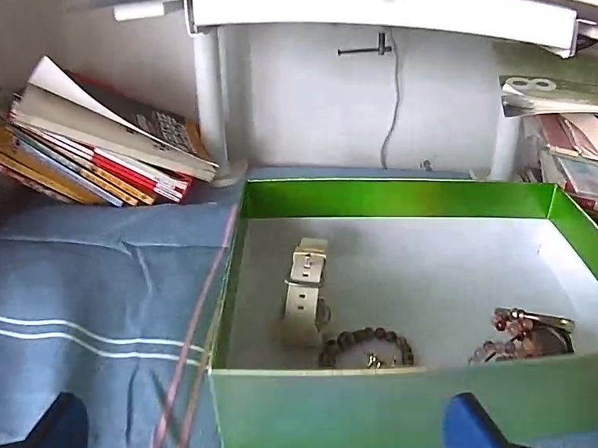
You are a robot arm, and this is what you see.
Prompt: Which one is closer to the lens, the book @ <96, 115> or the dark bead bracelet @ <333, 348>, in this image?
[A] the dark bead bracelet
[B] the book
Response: A

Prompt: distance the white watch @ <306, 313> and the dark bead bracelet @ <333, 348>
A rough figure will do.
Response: 4 centimeters

